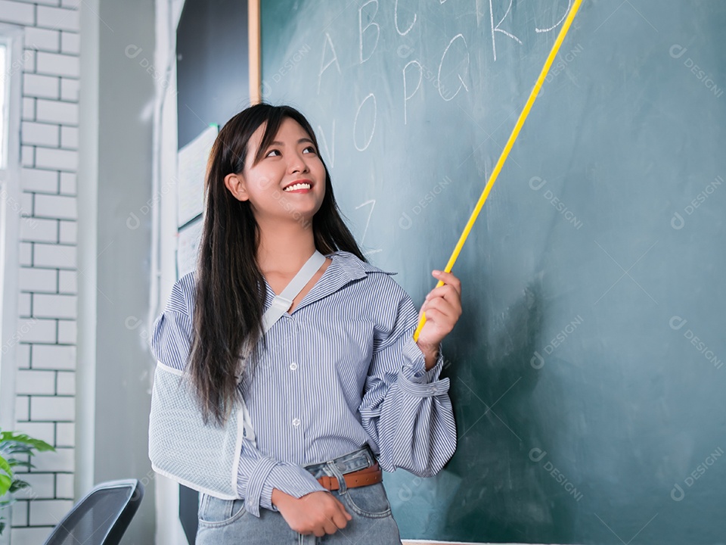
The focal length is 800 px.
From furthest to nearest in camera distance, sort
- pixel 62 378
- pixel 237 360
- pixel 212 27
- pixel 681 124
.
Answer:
pixel 62 378, pixel 212 27, pixel 237 360, pixel 681 124

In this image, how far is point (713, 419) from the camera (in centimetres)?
98

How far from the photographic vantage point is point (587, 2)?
1198 mm

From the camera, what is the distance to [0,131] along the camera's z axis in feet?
11.6

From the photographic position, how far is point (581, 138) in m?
1.19

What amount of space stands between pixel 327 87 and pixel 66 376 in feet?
6.76

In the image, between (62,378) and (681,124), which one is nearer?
(681,124)

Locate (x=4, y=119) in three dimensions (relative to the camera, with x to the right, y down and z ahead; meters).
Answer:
(-1.58, -0.67, 3.51)

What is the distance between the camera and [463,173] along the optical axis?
4.78 ft

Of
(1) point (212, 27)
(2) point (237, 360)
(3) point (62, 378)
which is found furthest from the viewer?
(3) point (62, 378)

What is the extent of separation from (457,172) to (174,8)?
2474mm

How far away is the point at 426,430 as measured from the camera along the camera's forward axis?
130cm

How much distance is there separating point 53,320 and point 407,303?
2474 mm

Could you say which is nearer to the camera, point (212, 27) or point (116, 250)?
point (212, 27)

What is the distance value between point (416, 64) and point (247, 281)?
589 millimetres

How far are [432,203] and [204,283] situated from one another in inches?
18.5

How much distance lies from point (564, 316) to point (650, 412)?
0.67 feet

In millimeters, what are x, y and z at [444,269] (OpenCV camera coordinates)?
(157, -5, 1541)

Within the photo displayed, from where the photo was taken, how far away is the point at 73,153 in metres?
3.54

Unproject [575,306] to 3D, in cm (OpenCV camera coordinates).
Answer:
(32, 5, 119)

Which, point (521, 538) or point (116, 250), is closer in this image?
point (521, 538)

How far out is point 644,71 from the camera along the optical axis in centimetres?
110

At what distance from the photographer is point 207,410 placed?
124 centimetres
